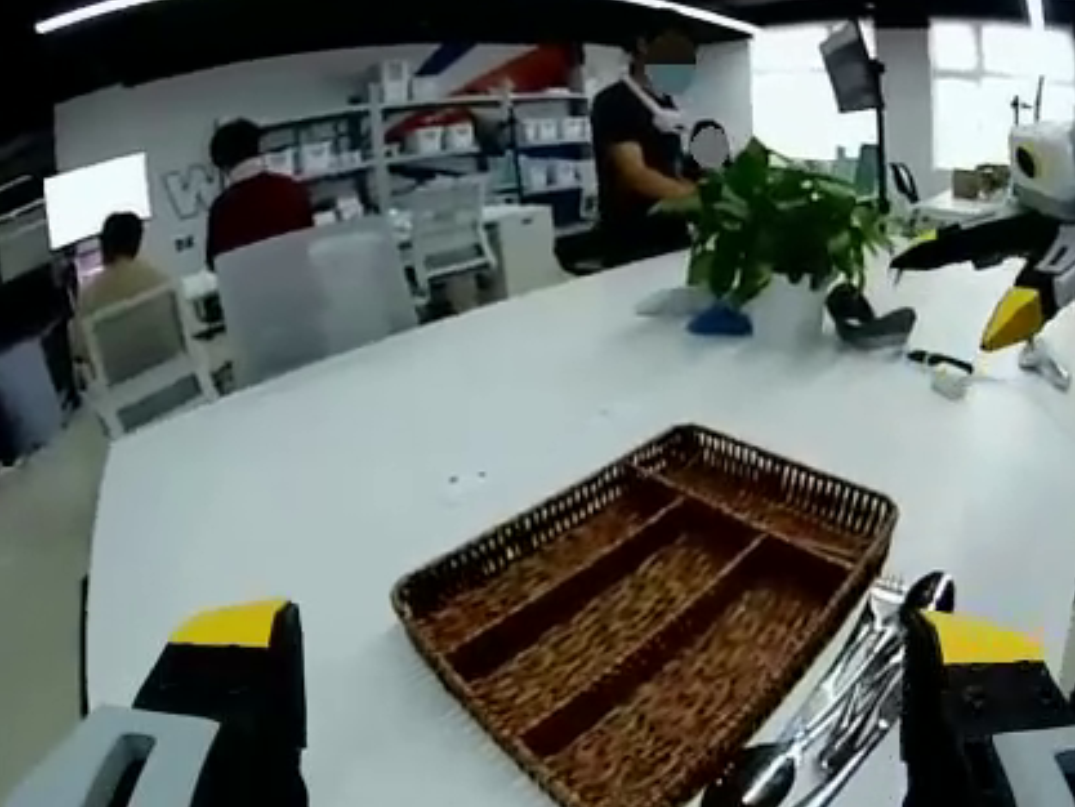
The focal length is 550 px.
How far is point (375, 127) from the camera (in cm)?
421.0
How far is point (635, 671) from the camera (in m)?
0.317
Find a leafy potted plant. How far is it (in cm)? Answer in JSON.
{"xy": [782, 230], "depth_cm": 76.0}
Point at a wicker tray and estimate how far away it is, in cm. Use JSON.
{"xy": [622, 630], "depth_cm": 37.2}
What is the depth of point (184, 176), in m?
3.505
